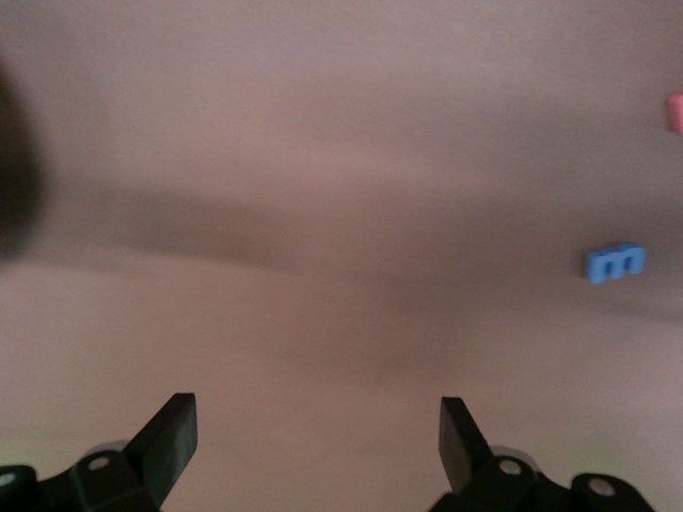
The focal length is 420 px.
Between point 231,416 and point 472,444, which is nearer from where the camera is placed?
point 472,444

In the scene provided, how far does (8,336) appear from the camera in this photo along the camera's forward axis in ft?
0.90

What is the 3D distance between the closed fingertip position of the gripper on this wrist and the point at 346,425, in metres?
0.21

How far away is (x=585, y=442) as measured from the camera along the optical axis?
406 millimetres

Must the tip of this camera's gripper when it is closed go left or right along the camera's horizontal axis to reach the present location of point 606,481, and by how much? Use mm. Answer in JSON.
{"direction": "right", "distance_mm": 71}

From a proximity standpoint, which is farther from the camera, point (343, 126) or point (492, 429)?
point (492, 429)

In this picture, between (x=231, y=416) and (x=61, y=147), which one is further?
(x=231, y=416)

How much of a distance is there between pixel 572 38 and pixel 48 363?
38.6 centimetres

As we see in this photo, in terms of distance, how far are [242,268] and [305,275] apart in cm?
4.1

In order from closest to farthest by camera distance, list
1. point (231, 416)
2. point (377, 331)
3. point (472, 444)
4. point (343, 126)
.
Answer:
point (472, 444)
point (343, 126)
point (377, 331)
point (231, 416)

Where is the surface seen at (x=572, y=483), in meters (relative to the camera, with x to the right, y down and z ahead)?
(0.055, 0.054, 0.098)

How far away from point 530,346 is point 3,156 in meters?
0.37

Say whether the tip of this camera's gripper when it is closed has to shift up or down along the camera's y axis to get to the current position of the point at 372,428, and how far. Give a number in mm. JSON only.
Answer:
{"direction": "down", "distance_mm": 84}

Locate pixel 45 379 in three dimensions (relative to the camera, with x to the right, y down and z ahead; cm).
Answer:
(-21.5, 8.5, 29.4)

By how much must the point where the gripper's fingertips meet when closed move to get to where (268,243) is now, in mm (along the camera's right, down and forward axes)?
(-38, -73, 95)

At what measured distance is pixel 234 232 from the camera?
0.25 m

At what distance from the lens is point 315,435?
356 mm

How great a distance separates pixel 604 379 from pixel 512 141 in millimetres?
249

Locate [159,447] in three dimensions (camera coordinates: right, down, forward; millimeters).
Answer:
(-54, 55, 121)

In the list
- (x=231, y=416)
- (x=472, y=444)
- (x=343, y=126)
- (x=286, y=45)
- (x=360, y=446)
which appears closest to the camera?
(x=472, y=444)

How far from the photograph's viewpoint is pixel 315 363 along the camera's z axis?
1.031 feet

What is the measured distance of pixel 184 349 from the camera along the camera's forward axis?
29.4 centimetres

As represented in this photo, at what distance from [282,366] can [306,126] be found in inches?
7.01

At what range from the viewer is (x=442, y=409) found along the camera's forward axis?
0.471 ft

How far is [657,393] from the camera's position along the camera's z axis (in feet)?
1.25

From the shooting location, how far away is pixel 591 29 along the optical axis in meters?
0.22

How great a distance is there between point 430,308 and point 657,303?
186 mm
